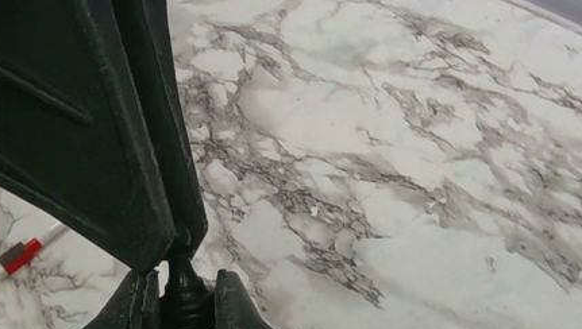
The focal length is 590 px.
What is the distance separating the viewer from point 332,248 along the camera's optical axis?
431mm

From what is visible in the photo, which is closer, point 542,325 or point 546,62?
point 542,325

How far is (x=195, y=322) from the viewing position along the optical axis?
0.444 ft

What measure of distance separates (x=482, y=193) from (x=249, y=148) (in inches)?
7.30

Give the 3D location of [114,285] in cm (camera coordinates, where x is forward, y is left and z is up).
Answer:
(41.8, 13.1, -8.9)

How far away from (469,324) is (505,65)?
25.8cm

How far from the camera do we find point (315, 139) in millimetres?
504

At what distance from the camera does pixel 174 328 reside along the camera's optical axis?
0.14m

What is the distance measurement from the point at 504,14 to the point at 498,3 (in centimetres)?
1.7

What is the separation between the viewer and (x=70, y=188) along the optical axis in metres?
0.13

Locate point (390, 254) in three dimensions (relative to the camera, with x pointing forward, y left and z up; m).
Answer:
(0.427, -0.069, -0.064)

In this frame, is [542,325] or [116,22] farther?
[542,325]

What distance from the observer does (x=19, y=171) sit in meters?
0.13

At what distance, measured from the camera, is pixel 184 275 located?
139 millimetres

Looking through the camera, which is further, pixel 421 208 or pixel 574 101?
pixel 574 101

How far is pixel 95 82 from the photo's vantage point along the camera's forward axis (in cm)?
13.1

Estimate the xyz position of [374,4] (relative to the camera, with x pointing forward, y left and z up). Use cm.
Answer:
(62.2, -8.1, 16.0)

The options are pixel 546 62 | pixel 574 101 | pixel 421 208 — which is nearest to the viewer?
pixel 421 208

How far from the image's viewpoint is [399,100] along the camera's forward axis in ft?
1.73

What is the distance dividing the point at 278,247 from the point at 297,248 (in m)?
0.01

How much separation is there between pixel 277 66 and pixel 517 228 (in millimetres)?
258

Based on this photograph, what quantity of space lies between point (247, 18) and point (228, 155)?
0.19 m

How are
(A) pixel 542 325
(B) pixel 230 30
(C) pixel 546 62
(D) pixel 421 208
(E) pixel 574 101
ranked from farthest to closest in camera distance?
(B) pixel 230 30 > (C) pixel 546 62 > (E) pixel 574 101 > (D) pixel 421 208 > (A) pixel 542 325
